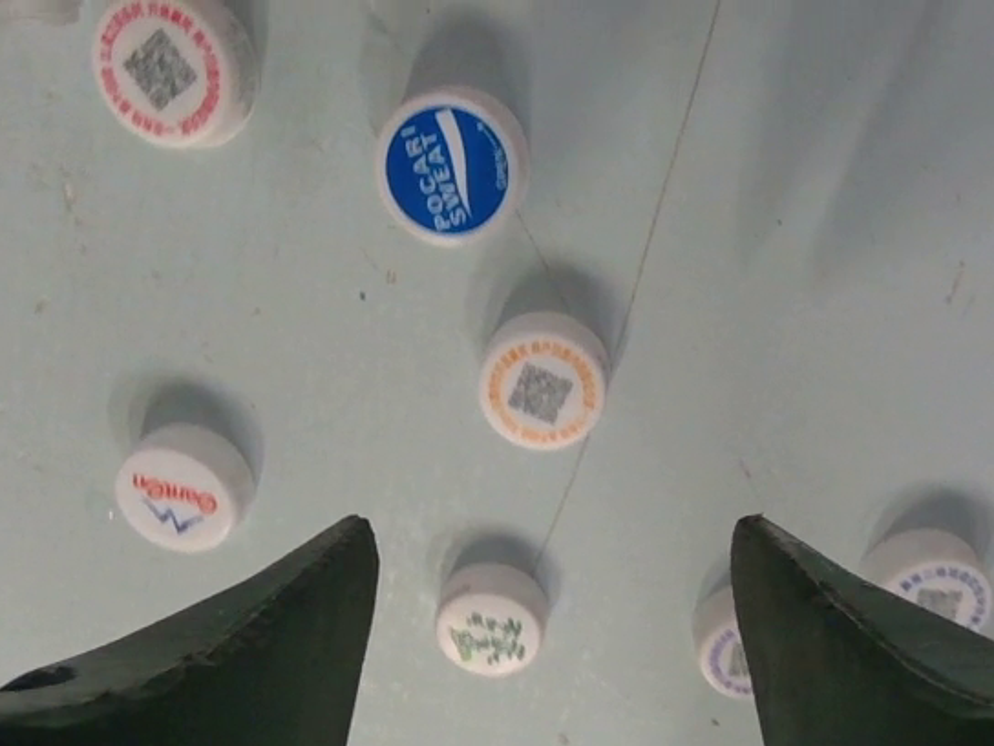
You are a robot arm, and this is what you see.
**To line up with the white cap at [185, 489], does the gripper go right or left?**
Left

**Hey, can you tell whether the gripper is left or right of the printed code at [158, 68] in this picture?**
Right

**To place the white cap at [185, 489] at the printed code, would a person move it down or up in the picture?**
Up

